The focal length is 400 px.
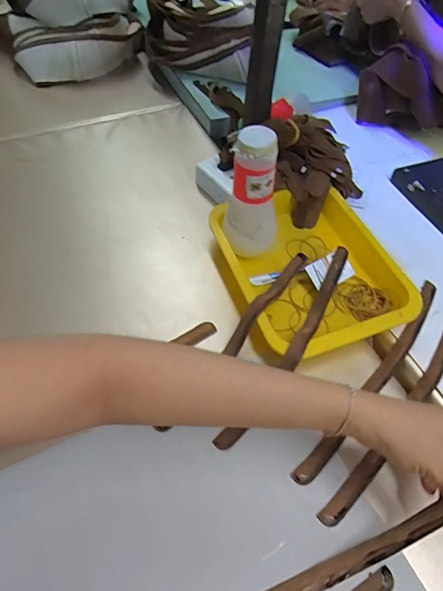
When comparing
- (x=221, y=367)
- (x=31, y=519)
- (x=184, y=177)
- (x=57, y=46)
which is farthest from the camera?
(x=57, y=46)

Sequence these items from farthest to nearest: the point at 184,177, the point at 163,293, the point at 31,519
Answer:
1. the point at 184,177
2. the point at 163,293
3. the point at 31,519

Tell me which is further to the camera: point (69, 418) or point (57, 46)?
point (57, 46)

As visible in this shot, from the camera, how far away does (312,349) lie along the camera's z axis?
17.19 inches

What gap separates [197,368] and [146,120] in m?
0.598

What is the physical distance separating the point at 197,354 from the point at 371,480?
23.1 centimetres

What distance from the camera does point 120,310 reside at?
493 millimetres

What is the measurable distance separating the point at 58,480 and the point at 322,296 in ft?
1.156

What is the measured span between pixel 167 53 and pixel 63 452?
0.747 metres

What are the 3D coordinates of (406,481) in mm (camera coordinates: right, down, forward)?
(184, 185, 395)

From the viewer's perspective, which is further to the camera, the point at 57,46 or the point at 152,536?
the point at 57,46

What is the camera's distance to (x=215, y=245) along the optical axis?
563 mm

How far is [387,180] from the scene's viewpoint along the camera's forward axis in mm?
664

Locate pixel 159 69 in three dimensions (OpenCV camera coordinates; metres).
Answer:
(-0.124, -0.449, 0.792)

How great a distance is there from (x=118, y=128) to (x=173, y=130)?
10.0 centimetres

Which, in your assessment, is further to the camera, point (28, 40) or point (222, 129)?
point (28, 40)

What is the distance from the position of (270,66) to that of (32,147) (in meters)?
0.415

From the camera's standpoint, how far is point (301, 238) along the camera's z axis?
576 millimetres

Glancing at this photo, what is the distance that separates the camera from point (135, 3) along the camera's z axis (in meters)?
0.926

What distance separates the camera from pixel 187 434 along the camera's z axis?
40.7cm

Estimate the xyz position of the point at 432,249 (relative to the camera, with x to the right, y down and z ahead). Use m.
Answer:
(0.307, -0.068, 0.580)

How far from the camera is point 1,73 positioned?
87.5cm

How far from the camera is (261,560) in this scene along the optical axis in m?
0.351
